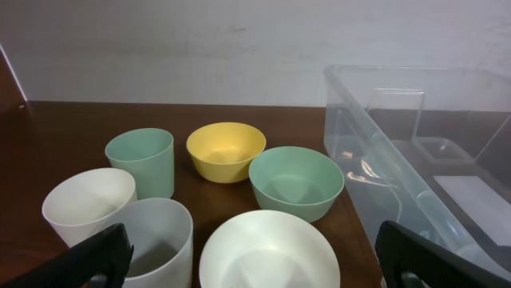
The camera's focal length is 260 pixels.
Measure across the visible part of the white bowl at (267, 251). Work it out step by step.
Actual span ~ 11.7 cm
Edge pixels: (204, 249), (331, 249)
Span in pixels = 331 - 204 = 127 px
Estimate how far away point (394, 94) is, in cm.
44.9
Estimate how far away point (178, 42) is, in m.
0.557
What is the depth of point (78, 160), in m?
0.428
